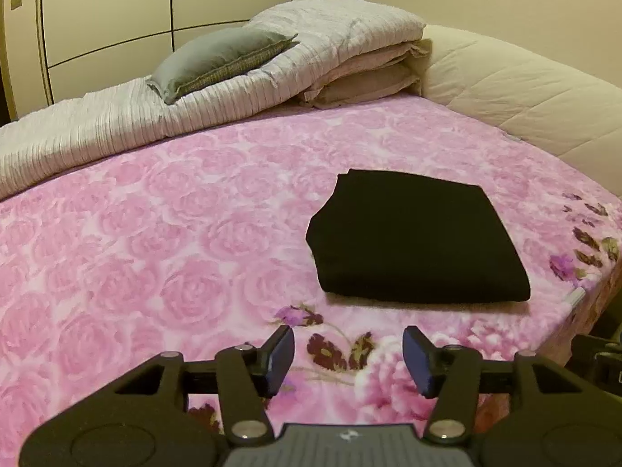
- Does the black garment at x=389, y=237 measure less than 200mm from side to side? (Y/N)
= N
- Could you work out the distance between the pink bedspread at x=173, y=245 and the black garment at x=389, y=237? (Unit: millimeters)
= 311
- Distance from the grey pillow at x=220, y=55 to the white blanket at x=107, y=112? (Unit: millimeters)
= 349
